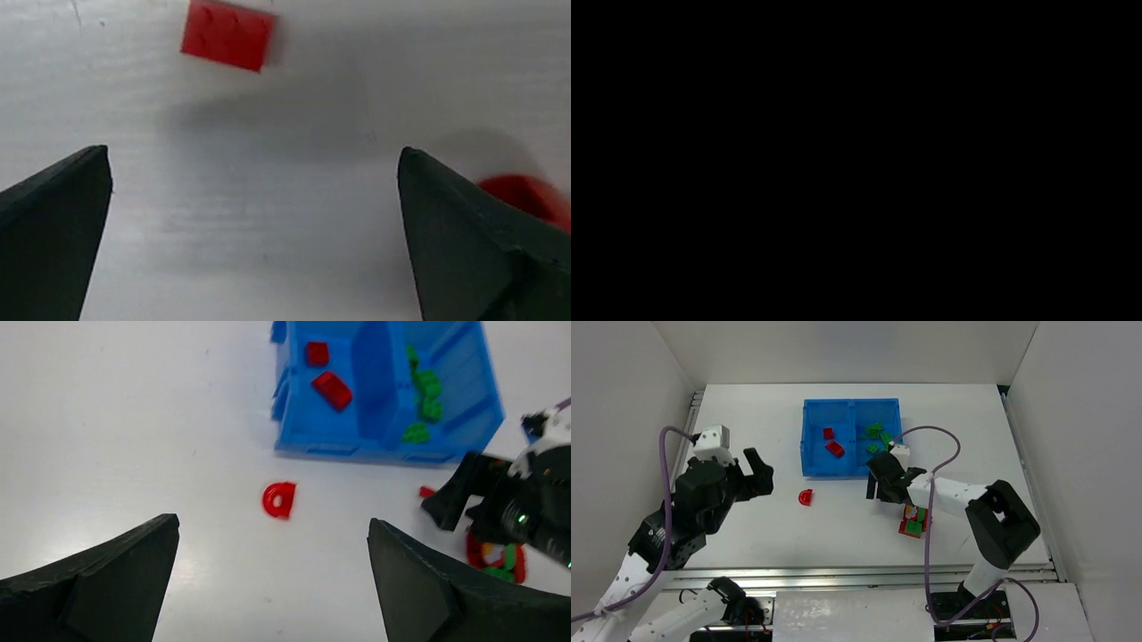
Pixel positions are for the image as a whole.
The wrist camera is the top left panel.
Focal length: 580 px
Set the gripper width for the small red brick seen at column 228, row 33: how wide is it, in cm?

1.6 cm

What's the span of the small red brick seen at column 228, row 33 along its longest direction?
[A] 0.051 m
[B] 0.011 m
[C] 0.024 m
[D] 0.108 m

C

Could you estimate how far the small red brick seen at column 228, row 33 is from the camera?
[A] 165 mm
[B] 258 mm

A

